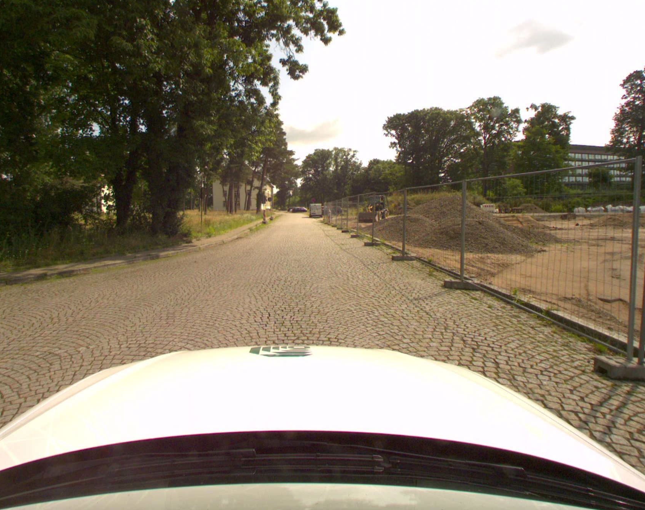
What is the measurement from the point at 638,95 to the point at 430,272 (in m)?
78.5

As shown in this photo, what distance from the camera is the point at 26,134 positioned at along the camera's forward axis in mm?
11766

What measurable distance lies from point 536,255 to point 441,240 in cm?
334

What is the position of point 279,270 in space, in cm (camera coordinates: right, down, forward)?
(-110, 34, 892)

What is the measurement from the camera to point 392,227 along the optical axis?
797 inches

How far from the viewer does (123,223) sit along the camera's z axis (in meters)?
16.4

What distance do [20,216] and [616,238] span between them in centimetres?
2567

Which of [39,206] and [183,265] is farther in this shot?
[39,206]

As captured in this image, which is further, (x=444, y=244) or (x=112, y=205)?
(x=112, y=205)

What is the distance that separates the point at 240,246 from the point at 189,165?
17.4ft

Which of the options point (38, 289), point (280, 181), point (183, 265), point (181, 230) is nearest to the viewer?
point (38, 289)

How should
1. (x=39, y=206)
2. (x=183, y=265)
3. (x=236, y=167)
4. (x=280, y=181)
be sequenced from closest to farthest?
(x=183, y=265)
(x=39, y=206)
(x=236, y=167)
(x=280, y=181)

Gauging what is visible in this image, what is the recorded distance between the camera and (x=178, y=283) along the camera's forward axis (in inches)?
292

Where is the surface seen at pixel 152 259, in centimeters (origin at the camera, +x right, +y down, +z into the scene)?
(-577, 15, 1199)

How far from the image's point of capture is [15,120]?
1133 centimetres

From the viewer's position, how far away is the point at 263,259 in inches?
418

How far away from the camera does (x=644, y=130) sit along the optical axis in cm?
6510

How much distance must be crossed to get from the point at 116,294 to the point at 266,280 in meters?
2.83

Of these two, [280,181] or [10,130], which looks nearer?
[10,130]

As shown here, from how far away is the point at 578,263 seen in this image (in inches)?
474

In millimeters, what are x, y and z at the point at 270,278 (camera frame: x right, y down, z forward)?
(-1180, 473, 7966)

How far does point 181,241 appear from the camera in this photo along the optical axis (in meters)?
15.9

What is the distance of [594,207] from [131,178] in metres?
51.8
